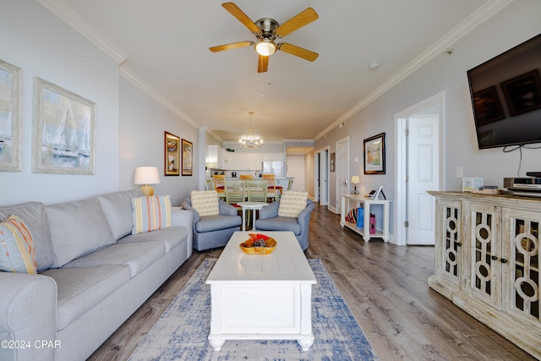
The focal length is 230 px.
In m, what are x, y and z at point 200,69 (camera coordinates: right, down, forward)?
(-1.04, -1.65, 3.45)

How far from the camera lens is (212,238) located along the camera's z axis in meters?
3.55

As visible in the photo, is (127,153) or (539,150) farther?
(127,153)

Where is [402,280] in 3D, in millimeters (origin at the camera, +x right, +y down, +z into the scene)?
(1482, 1117, 2600)

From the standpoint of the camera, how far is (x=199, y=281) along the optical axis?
2510 mm

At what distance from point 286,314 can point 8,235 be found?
172 centimetres

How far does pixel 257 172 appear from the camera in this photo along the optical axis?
9.91 meters

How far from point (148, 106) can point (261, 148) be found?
5.89 metres

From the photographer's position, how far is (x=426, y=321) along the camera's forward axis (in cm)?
186

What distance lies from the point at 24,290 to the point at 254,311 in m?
1.18

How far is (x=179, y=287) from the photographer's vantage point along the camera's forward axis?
7.91ft

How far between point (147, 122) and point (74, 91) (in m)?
1.75

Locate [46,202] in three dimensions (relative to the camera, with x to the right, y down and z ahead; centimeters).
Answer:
(-206, 20, 213)

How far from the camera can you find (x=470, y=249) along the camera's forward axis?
1999 millimetres

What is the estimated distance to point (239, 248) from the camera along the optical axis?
2.19 metres

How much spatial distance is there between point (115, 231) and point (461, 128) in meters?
3.86

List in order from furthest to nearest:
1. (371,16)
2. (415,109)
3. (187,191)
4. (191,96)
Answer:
1. (187,191)
2. (191,96)
3. (415,109)
4. (371,16)

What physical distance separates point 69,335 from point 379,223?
454 centimetres

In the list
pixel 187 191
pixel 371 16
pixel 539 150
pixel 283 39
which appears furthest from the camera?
pixel 187 191

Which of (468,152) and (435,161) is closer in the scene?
(468,152)

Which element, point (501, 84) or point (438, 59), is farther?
point (438, 59)

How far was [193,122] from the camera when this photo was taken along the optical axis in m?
6.58

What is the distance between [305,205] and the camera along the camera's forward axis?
381 cm
